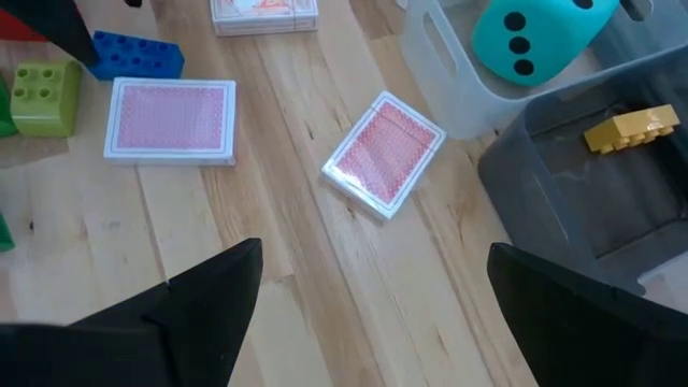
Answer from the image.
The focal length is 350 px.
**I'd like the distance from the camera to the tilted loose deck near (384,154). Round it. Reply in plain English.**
The image puts the tilted loose deck near (384,154) at a depth of 28 centimeters.

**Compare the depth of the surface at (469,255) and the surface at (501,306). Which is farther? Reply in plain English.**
Between the surface at (469,255) and the surface at (501,306), the object deeper in the scene is the surface at (469,255).

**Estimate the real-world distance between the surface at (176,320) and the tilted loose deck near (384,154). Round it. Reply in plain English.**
Measured in 3D, the distance from the surface at (176,320) to the tilted loose deck near (384,154) is 23 centimeters.

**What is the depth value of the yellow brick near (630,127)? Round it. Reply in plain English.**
The z-distance from the camera to the yellow brick near (630,127) is 29 centimeters.

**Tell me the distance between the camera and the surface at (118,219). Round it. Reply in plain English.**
The camera sees the surface at (118,219) at a depth of 26 centimeters.

